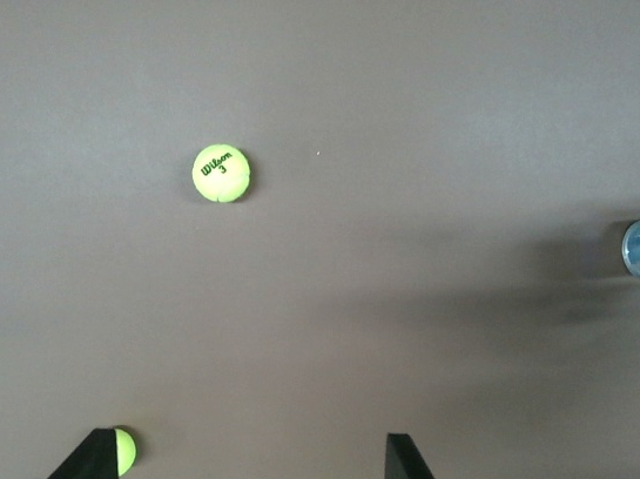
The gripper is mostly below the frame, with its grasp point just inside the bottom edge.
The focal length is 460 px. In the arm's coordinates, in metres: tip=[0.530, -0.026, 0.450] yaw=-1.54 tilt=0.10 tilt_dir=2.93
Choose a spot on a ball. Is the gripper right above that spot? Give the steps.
Ball: at (221, 173)
Spot straight below the gripper: (281, 271)
Gap right in the picture ~ -0.065 m
Gap up in the picture ~ 0.125 m
Picture right, in the arm's axes = (cos(yaw), sin(yaw)) = (cos(-1.54), sin(-1.54)) = (0.031, -1.000)
Picture up, in the arm's axes = (-sin(yaw), cos(yaw)) = (1.000, 0.031)
Move = gap right * picture right + gap up * picture up = -0.065 * (0.031, -1.000) + 0.125 * (1.000, 0.031) = (0.123, 0.069) m
New position = tip + move = (0.530, -0.026) + (0.123, 0.069) = (0.653, 0.043) m
Length of the move = sqrt(0.123**2 + 0.069**2) = 0.141 m
Lined up (within 0.02 m)? 0.141 >= 0.02, so no
